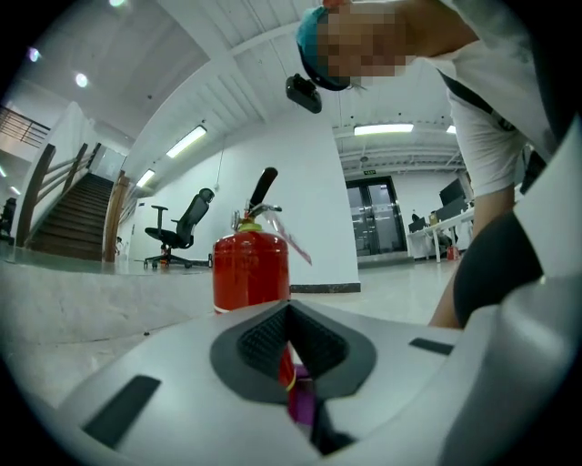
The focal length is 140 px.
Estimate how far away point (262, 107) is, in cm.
169.8
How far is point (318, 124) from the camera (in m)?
1.654
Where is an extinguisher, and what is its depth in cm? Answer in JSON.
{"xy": [251, 258], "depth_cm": 17.0}
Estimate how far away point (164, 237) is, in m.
1.324
